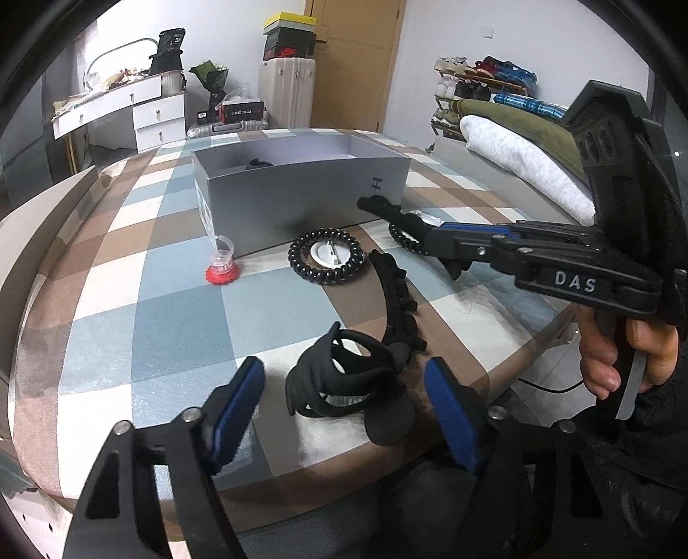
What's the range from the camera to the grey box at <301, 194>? 17.5cm.
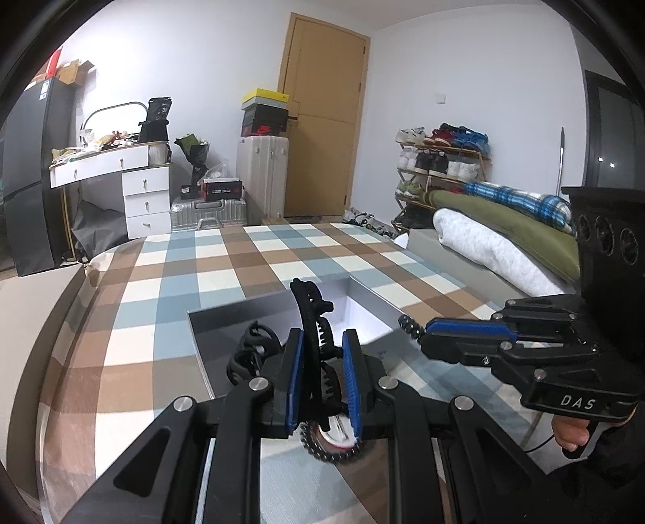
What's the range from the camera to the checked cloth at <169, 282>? 33.8cm.
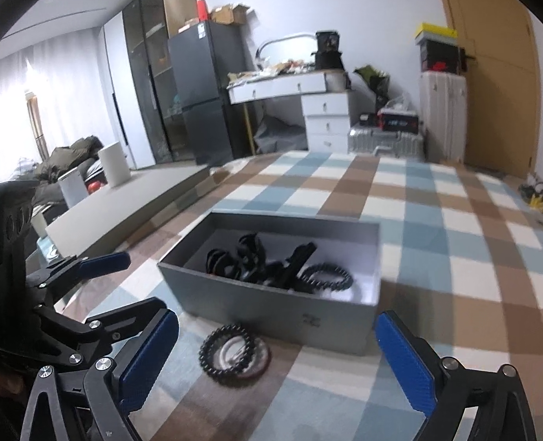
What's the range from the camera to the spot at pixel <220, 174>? 56.6cm.
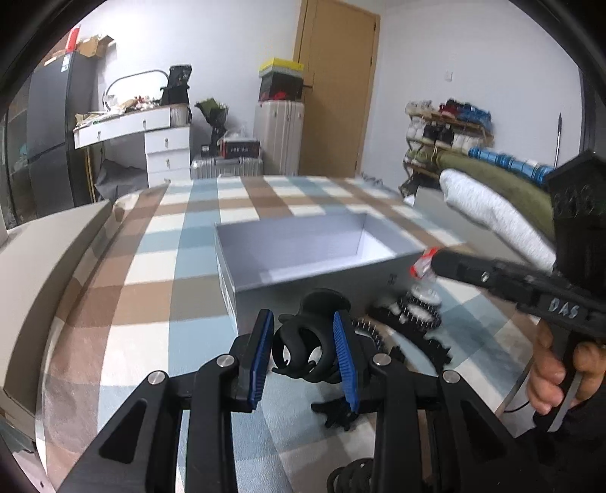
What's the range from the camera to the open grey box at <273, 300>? 14.8cm.
